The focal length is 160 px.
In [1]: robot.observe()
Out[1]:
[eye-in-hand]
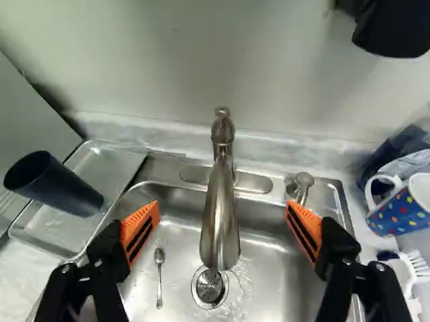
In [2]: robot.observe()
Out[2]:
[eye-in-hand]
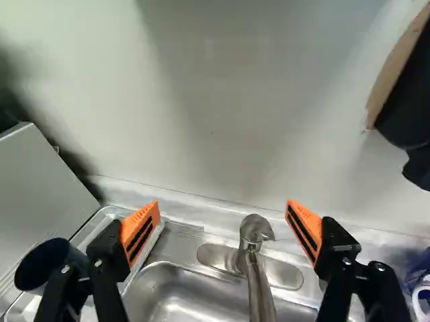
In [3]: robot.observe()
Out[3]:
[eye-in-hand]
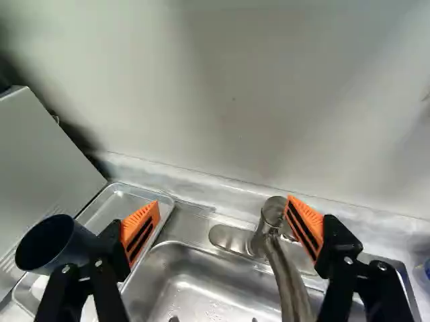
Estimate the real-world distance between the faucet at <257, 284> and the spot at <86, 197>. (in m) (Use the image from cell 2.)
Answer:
About 0.511 meters apart.
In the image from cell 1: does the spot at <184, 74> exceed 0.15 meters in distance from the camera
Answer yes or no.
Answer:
yes
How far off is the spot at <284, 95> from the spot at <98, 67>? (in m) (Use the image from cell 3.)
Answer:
Around 0.332 meters, point to point.
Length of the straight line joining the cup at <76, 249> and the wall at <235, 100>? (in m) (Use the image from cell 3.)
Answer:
They're about 0.349 meters apart.
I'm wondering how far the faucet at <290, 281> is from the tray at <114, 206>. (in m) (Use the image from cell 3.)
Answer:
~0.493 meters
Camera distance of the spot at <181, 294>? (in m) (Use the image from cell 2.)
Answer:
That's 0.491 meters.
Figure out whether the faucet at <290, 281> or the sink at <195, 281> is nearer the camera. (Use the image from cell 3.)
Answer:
It looks like the faucet is nearer.
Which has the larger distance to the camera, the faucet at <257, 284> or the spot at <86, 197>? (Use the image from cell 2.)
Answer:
The spot at <86, 197> is more distant.
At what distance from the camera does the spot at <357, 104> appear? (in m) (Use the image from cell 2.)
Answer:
Roughly 0.219 meters.
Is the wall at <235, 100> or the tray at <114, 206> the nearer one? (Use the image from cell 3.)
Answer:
The wall.
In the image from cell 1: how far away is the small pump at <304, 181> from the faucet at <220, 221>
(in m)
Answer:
~0.268 meters
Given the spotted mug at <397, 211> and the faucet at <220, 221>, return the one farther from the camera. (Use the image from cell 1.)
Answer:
the spotted mug
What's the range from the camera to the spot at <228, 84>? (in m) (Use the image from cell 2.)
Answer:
Roughly 0.247 meters.
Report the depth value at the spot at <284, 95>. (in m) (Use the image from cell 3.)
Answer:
It's roughly 0.233 meters from the lens.
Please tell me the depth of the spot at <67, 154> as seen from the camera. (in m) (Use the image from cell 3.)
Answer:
Looks like 0.371 meters.
